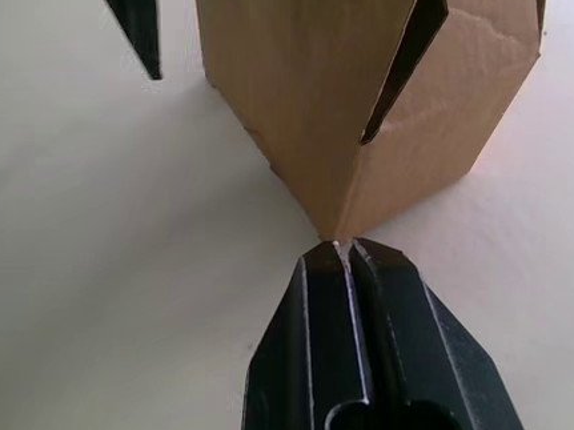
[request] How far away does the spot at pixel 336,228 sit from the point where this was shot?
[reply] approx. 16.6 cm
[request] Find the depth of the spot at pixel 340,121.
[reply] approx. 13.5 cm
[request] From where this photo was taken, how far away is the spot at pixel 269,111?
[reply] approx. 17.3 cm
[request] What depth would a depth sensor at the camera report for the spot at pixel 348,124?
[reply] approx. 13.3 cm
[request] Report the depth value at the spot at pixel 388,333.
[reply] approx. 6.3 cm
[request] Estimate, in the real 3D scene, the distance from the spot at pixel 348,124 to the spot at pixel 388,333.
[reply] approx. 7.9 cm
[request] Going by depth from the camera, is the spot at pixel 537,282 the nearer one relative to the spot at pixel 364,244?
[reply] no
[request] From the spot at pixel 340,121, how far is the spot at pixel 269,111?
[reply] approx. 4.4 cm
